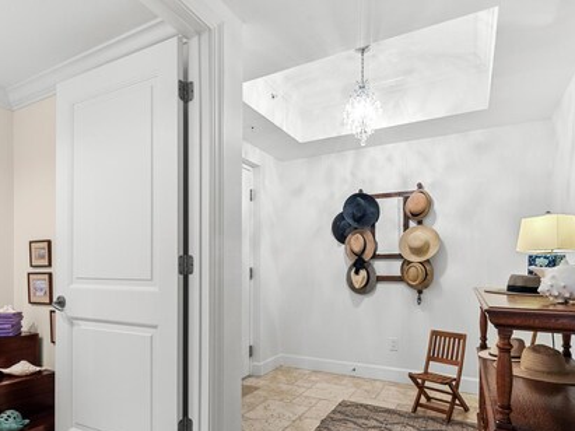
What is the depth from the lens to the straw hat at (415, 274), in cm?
336.3
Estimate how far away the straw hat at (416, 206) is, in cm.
337.9
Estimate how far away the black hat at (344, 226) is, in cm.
377.7
